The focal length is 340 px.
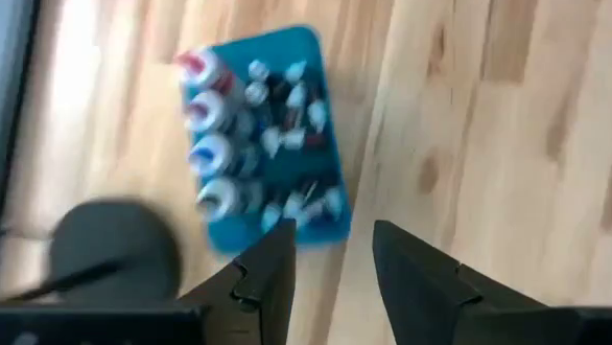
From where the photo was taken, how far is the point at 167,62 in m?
0.382

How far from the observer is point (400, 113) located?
1.093ft

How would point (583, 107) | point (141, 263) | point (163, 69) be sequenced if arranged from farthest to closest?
point (163, 69), point (141, 263), point (583, 107)

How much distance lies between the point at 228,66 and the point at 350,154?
14.3 centimetres

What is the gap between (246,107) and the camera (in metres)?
0.309

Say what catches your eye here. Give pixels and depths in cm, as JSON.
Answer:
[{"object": "food coloring bottles", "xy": [215, 144], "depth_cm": 26.4}, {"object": "teal tray", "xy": [323, 223], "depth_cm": 32.8}]

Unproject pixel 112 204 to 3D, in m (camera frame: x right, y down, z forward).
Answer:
(-0.207, 0.034, 0.361)

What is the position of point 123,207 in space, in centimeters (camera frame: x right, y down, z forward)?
(-19.4, 3.7, 35.9)

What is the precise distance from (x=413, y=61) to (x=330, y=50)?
0.273ft

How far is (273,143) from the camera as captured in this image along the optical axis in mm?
339

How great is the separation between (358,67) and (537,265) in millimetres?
252

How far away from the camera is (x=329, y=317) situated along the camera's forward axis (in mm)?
338

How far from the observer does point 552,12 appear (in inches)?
12.28

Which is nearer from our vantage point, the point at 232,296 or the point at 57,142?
the point at 232,296

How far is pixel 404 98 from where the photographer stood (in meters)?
0.333

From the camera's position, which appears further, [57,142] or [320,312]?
[57,142]

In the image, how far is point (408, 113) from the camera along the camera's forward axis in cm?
33.2

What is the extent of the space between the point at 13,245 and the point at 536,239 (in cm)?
57.8
